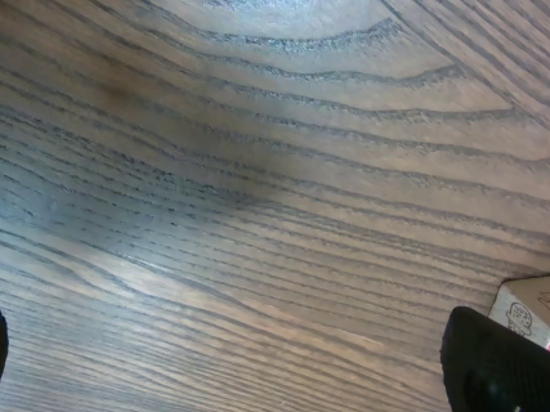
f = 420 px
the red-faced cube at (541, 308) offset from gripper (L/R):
Right by 14.4 centimeters
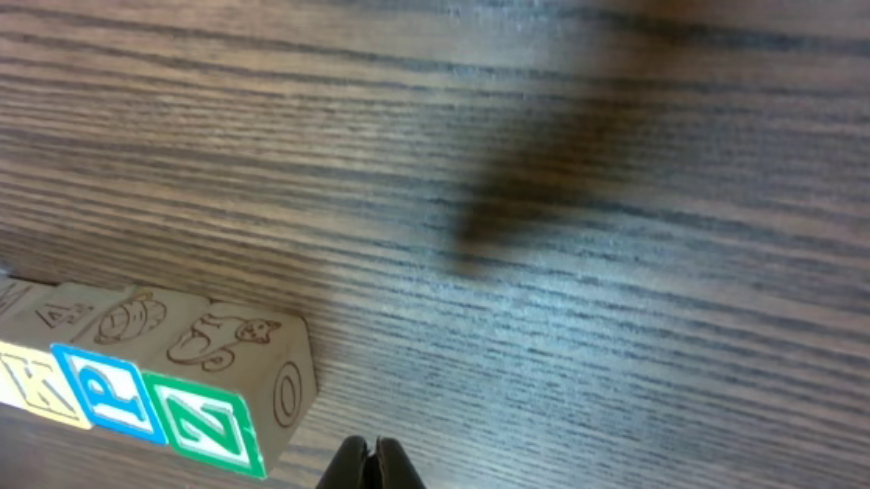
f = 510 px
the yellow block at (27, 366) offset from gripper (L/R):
Left by 9.6 centimeters
